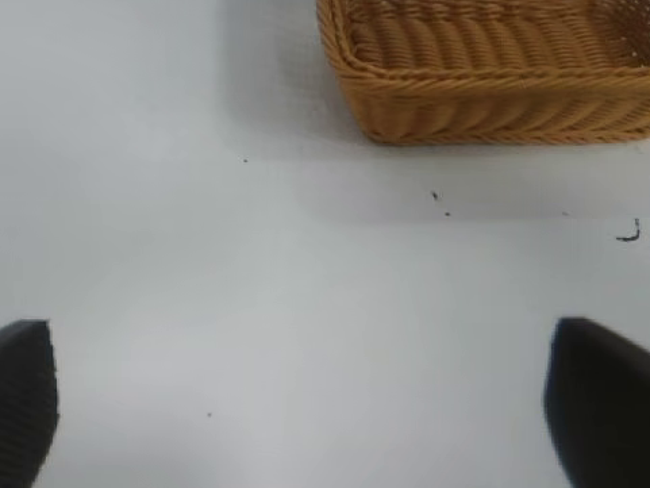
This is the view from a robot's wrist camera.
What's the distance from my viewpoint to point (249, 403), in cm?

The camera is 31.3 cm from point (249, 403).

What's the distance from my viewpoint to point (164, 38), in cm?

The camera is 44.5 cm from point (164, 38).

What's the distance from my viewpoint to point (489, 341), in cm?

The camera is 34.0 cm from point (489, 341).

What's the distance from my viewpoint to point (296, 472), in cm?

The camera is 29.9 cm from point (296, 472).

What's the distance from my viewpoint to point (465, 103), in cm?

The camera is 35.2 cm from point (465, 103).

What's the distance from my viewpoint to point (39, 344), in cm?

The camera is 11.8 cm from point (39, 344).

